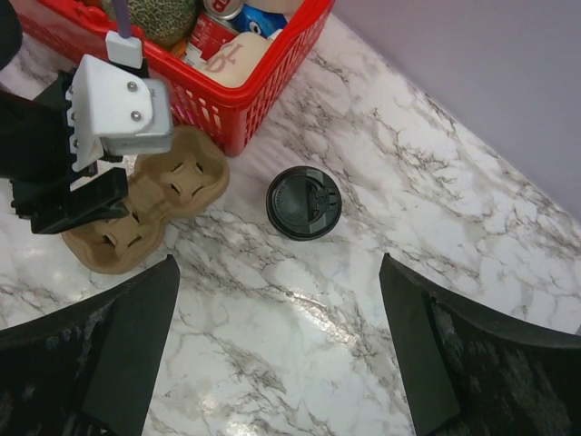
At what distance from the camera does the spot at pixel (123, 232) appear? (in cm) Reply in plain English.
Estimated at 46.9 cm.
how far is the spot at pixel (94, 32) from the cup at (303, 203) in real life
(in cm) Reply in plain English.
My estimate is 25.4 cm.
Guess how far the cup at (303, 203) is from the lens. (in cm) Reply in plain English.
Around 41.3 cm.
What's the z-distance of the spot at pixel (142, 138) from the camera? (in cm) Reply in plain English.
That's 21.4 cm.
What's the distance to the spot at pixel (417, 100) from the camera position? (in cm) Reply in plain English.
Depth: 58.9 cm.
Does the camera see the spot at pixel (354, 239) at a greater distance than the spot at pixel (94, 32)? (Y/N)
Y.
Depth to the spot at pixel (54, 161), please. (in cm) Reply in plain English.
Maybe 24.0 cm.
